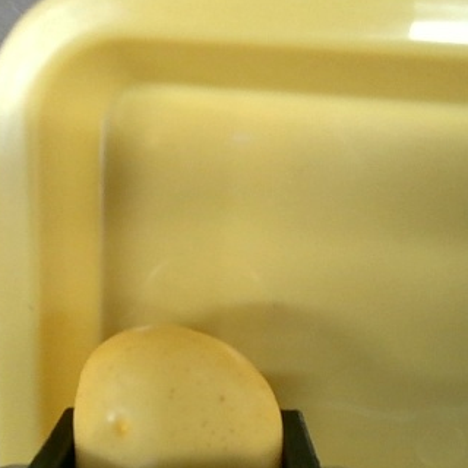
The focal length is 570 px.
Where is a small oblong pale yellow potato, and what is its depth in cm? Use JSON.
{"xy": [177, 417], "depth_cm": 13.1}
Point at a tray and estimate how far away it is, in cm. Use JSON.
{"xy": [405, 192], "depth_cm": 17.5}
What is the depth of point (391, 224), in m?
0.178
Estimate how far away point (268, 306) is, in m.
0.188
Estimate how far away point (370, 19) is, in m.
0.144
